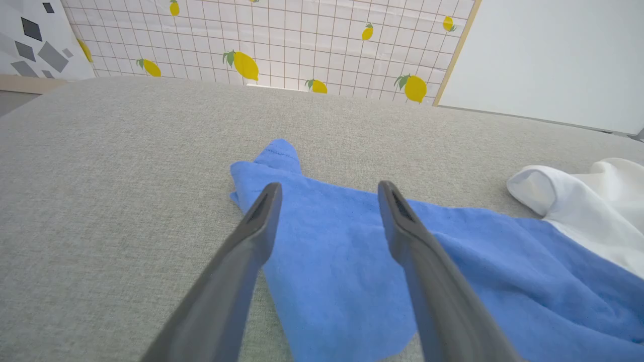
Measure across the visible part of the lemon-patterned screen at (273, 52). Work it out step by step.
Actual size ≈ 122.8 cm
Opposite edges: (90, 52), (455, 52)
Size in pixels = 455 - 90 = 365 px
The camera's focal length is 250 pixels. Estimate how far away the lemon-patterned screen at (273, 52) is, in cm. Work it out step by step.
Distance = focal length * actual size / size in pixels = 250 * 122.8 / 365 = 84.1 cm
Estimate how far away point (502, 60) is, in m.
0.94
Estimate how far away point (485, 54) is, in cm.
92.8
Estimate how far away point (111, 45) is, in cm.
80.6
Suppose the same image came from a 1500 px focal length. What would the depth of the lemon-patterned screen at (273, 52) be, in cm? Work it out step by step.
Distance = focal length * actual size / size in pixels = 1500 * 122.8 / 365 = 504.7 cm
